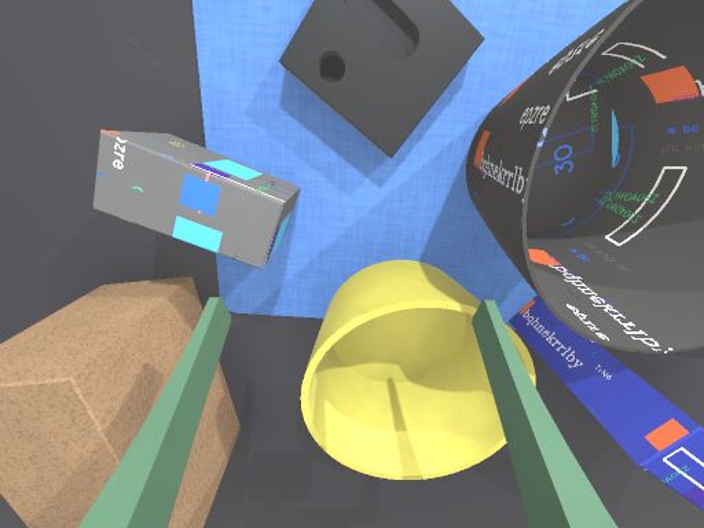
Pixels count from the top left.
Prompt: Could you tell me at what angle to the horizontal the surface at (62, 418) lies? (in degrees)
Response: 0

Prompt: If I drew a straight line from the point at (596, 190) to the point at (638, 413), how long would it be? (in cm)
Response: 12.1

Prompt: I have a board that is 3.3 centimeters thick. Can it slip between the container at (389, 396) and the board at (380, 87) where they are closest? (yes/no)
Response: Yes

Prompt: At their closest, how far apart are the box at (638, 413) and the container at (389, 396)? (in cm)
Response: 2.0

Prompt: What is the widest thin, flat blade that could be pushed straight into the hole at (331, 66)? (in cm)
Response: 1.3

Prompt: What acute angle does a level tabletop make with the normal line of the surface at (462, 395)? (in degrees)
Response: 6

